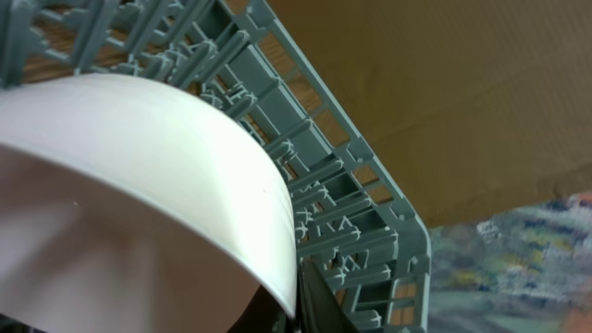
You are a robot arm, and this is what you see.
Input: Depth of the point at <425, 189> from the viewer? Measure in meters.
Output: 0.55 meters
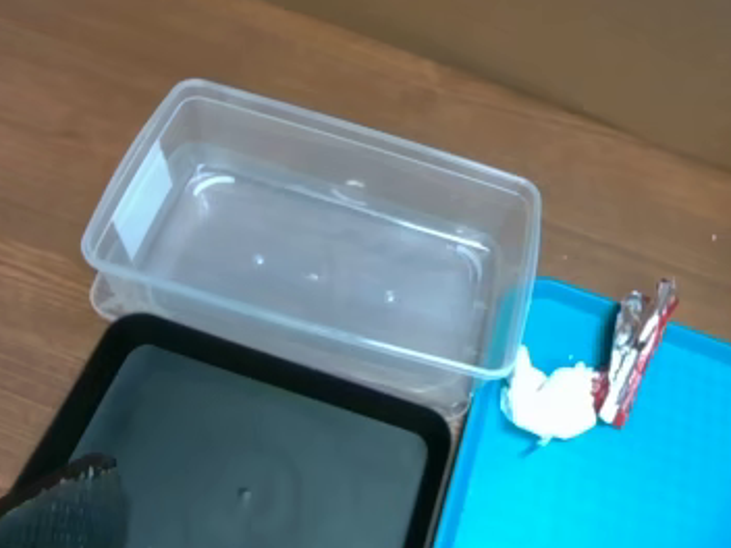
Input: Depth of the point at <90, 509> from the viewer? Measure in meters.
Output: 0.09 meters
